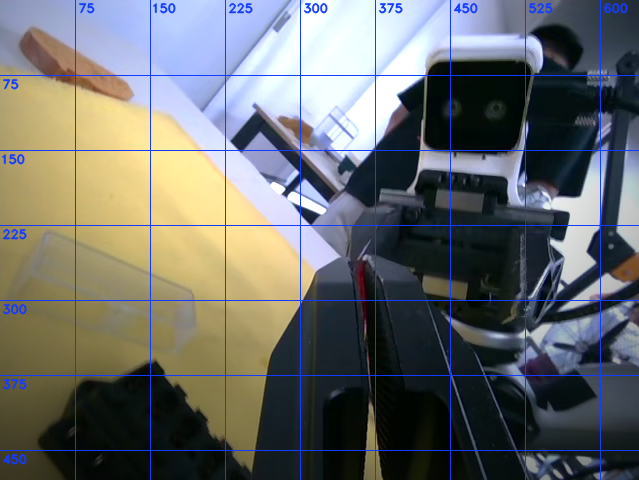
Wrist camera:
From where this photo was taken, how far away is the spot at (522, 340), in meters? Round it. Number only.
0.31
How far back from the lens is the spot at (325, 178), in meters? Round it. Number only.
1.40
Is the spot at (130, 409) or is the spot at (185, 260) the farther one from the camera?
spot at (185, 260)
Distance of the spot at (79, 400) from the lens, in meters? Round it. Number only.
0.15
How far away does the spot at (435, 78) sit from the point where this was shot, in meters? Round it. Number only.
0.17
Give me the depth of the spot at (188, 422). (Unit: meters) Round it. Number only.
0.16
